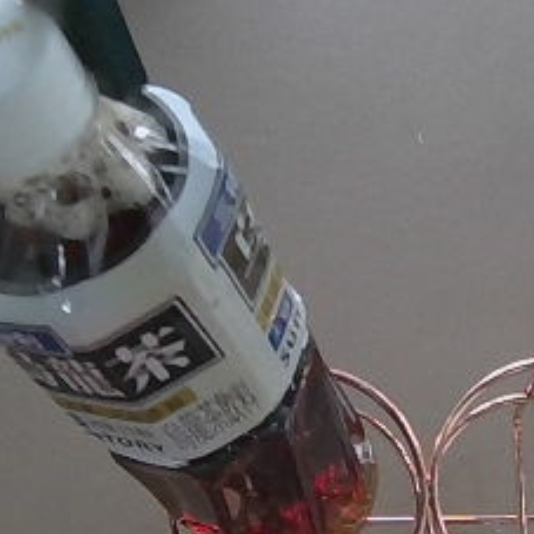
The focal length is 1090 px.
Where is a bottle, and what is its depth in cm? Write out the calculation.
Location: (102, 245)
Edge pixels: (14, 358), (253, 217)
Apparent size = √((253 − 14)² + (358 − 217)²) = 277 px
Actual size ≈ 6.7 cm
Depth = focal length × actual size / apparent size = 1090 × 6.7 / 277 = 26.4 cm
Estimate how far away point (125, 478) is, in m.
0.485
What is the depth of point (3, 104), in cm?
22.0
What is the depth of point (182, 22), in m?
0.566
